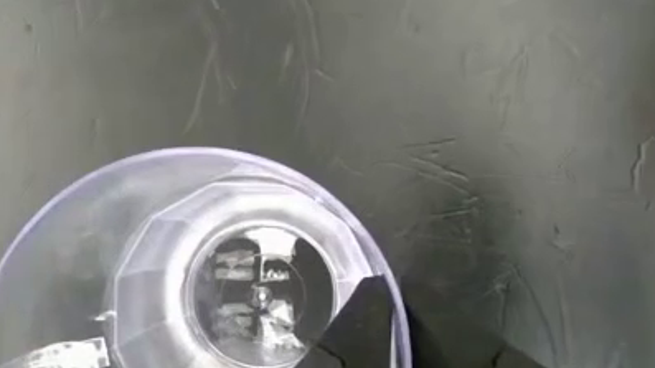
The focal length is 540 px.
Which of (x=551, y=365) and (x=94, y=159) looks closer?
(x=551, y=365)

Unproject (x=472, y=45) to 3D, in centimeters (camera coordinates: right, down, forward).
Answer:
(4.0, -3.8, 14.9)

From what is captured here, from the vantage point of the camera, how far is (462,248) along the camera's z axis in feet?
0.493

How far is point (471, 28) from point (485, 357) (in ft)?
0.343

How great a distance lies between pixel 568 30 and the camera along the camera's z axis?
0.143m

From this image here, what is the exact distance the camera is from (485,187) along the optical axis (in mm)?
149

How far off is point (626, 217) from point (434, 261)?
0.052 meters

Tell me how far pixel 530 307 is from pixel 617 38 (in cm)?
7.5

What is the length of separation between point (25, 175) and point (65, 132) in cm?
2.1

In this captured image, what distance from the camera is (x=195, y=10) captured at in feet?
0.551

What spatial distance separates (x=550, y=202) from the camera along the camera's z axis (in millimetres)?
145

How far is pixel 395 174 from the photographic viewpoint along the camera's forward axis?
0.507ft

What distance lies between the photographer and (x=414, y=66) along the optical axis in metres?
0.153

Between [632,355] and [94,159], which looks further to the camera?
[94,159]

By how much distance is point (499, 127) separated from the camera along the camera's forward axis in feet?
0.485

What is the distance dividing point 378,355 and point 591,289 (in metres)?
0.096

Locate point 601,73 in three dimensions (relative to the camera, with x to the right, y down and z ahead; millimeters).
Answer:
(72, -29, 142)

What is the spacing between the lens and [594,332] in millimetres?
142

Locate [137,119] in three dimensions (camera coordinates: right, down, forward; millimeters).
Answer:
(-59, -20, 173)

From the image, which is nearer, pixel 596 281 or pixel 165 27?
pixel 596 281
